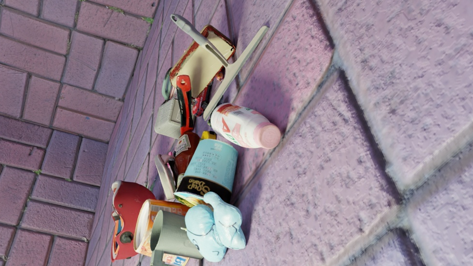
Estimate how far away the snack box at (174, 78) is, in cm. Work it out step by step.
Endpoints: (185, 49), (175, 98)
Physical size: about 14.8 cm
Size in the image = sqrt((185 - 175)^2 + (98 - 49)^2) = 50 px
Focal length: about 440 px
Distance = focal length * physical size / size in the image = 440 * 14.8 / 50 = 130.2 cm
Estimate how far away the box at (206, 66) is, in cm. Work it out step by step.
Endpoints: (219, 31), (174, 86)
Physical size: about 17.4 cm
Size in the image = sqrt((219 - 174)^2 + (86 - 31)^2) = 71 px
Distance = focal length * physical size / size in the image = 440 * 17.4 / 71 = 107.8 cm
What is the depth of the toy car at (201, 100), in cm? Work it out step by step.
Endpoints: (212, 80), (195, 117)
Physical size: about 10.9 cm
Size in the image = sqrt((212 - 195)^2 + (117 - 80)^2) = 41 px
Distance = focal length * physical size / size in the image = 440 * 10.9 / 41 = 117.0 cm
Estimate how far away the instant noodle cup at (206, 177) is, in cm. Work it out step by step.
Endpoints: (203, 139), (203, 204)
Physical size: about 12.2 cm
Size in the image = 204 - 139 = 65 px
Distance = focal length * physical size / size in the image = 440 * 12.2 / 65 = 82.6 cm
